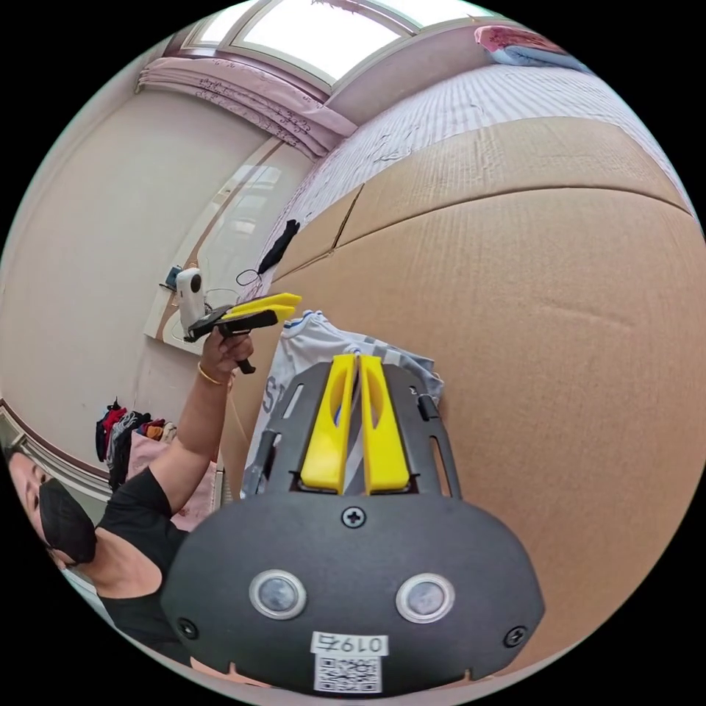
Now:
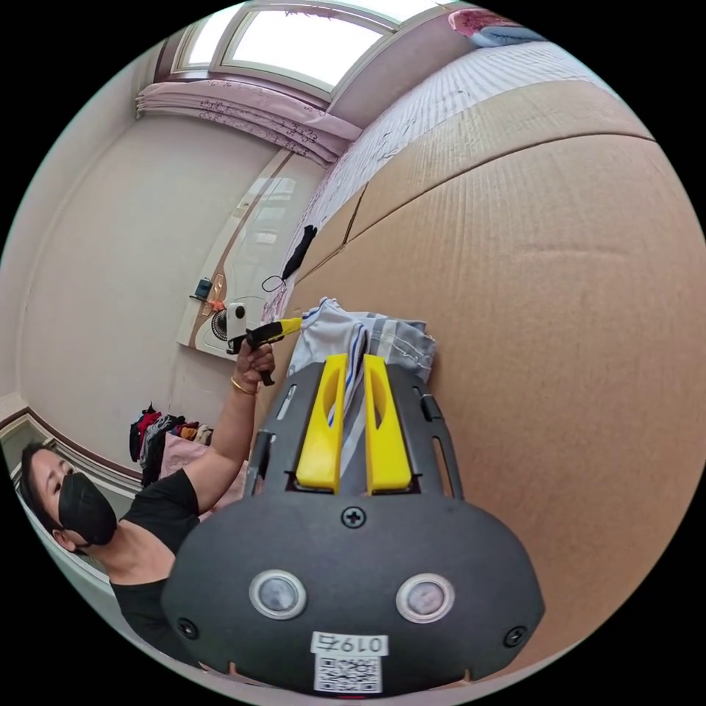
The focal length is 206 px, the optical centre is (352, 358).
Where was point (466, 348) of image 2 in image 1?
[477, 394]
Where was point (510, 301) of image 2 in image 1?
[525, 354]
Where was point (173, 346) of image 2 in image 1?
[140, 338]
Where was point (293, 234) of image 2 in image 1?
[273, 226]
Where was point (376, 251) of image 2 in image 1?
[374, 265]
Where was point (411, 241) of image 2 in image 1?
[417, 263]
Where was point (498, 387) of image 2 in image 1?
[506, 435]
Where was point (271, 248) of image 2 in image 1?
[248, 239]
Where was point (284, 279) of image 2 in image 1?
[260, 274]
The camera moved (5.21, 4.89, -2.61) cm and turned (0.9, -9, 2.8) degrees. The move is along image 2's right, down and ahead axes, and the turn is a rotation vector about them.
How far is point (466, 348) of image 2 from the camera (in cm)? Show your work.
Match in image 1: (477, 394)
Lens distortion: too large to triangulate
Depth ≈ 21.6 cm
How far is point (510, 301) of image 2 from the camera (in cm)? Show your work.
Match in image 1: (525, 354)
Lens distortion: too large to triangulate
Depth ≈ 18.0 cm
